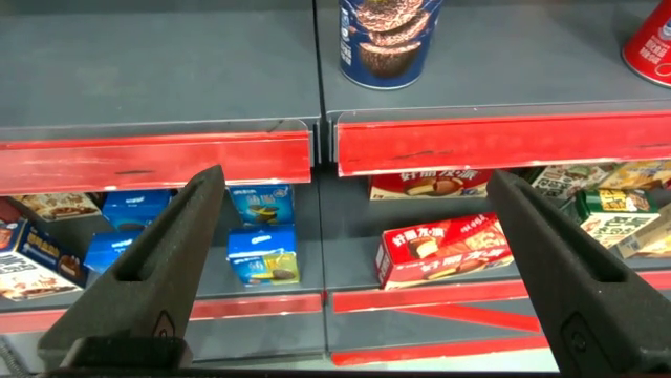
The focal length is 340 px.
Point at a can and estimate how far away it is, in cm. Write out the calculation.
Position in the image: (388, 26)
Edge pixels: (340, 44), (429, 44)
Size in the image = 429 - 340 = 89 px
Real size ≈ 6.0 cm
Depth = focal length * real size / size in the image = 340 * 6.0 / 89 = 22.9 cm
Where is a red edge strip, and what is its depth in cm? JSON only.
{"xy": [19, 321], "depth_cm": 52.4}
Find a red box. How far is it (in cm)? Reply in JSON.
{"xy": [444, 250], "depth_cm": 48.2}
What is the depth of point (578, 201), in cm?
49.1
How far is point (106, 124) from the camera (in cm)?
23.9
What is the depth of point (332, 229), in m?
0.60
